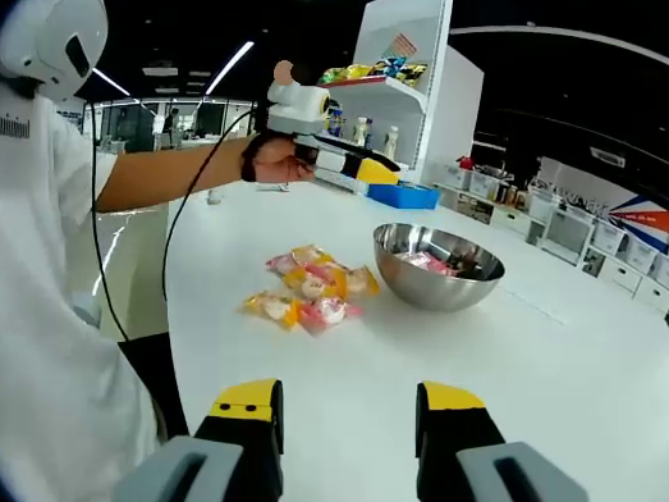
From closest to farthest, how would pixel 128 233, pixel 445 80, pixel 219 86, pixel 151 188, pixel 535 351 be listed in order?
pixel 535 351
pixel 151 188
pixel 128 233
pixel 445 80
pixel 219 86

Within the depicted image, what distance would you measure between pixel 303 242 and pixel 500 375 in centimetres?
43.1

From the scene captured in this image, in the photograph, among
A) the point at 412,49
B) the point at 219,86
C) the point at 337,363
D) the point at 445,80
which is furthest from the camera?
the point at 219,86

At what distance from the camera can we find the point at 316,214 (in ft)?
2.48

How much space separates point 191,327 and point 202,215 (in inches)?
16.63

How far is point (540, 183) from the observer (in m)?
4.96

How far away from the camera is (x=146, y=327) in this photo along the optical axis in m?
1.24

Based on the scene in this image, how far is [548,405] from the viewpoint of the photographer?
19.8cm

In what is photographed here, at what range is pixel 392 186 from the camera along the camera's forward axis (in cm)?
101.8

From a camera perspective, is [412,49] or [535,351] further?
[412,49]

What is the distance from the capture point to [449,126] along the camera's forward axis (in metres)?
2.83

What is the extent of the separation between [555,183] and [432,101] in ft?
19.65

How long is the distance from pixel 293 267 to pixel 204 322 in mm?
160

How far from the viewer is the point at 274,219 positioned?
0.67 meters

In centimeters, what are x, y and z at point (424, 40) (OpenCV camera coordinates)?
(44.3, -111.3, 104.0)

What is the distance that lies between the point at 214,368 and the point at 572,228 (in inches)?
97.21

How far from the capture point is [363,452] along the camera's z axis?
0.17 m

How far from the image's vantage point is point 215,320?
288 millimetres

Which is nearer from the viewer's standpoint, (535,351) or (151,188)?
(535,351)

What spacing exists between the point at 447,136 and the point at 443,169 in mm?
495

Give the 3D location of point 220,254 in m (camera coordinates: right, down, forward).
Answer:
(-0.200, 0.005, 0.444)

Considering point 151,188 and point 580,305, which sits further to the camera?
point 580,305

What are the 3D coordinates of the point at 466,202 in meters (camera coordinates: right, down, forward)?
(1.647, -0.611, 3.072)
